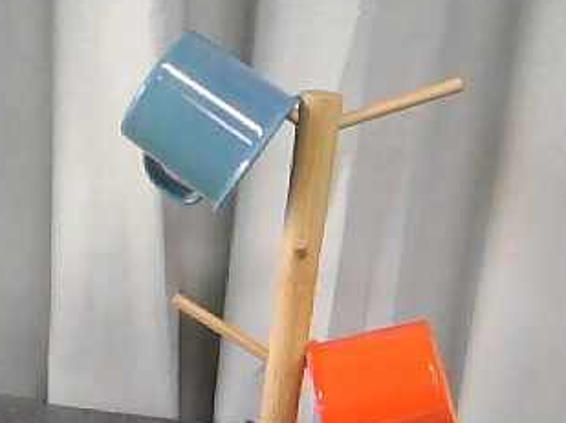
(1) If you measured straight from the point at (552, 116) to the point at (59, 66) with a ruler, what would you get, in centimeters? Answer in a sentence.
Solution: Measured in 3D, the distance from the point at (552, 116) to the point at (59, 66) is 33.2 cm.
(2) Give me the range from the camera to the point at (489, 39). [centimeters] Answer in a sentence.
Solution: The camera is separated from the point at (489, 39) by 62.0 cm.
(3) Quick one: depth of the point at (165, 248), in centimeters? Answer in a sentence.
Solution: By my estimate, the point at (165, 248) is 65.2 cm from the camera.
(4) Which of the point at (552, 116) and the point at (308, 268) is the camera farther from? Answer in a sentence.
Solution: Comparing how far the point at (552, 116) and the point at (308, 268) are from the camera, the farther is the point at (552, 116).
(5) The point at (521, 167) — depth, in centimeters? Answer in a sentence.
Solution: The point at (521, 167) lies at roughly 61.8 cm from the camera.
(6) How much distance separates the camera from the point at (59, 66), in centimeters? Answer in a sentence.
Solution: The camera is separated from the point at (59, 66) by 62.9 cm.
